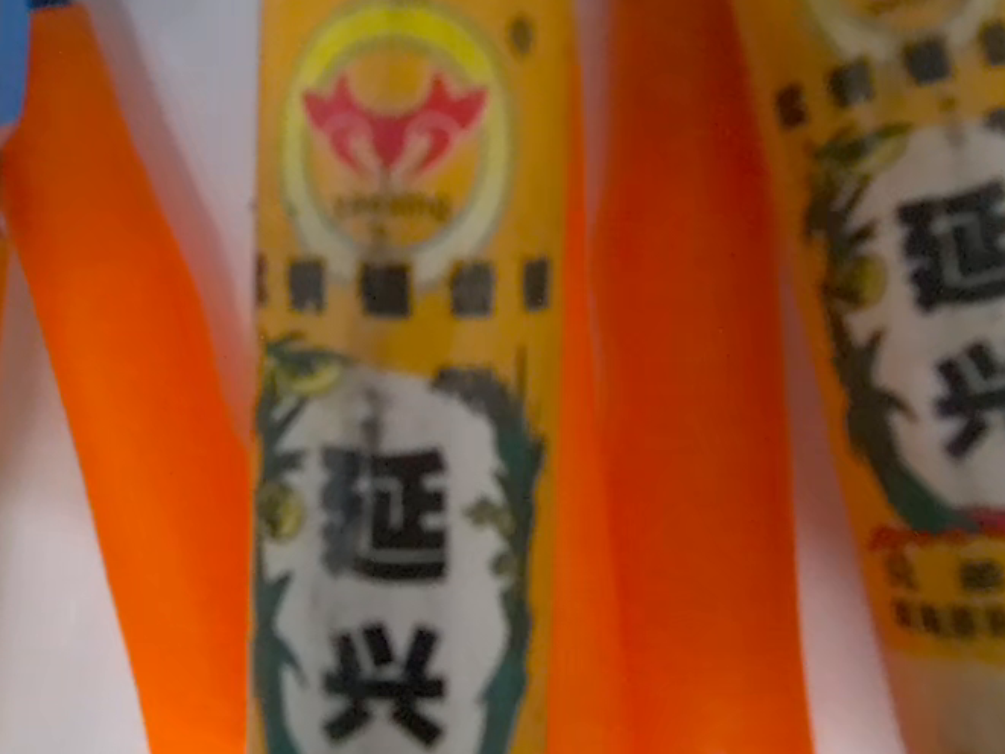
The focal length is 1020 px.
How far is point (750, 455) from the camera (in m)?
0.11
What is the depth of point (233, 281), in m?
0.12
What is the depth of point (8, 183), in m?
0.11
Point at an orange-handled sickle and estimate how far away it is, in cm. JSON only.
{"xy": [692, 397], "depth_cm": 10.6}
